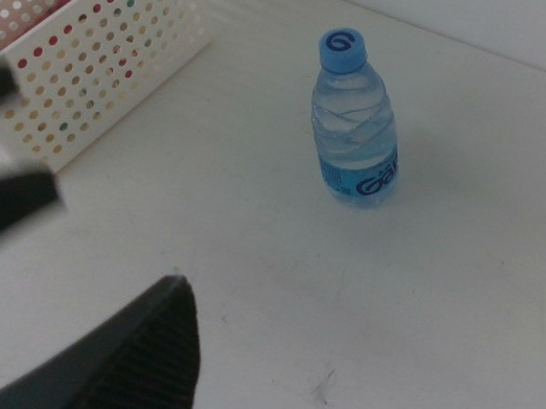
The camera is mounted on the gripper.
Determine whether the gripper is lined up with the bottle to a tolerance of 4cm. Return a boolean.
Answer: False
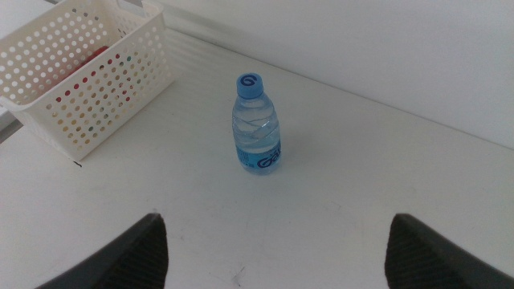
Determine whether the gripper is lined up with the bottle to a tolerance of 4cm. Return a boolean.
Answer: False
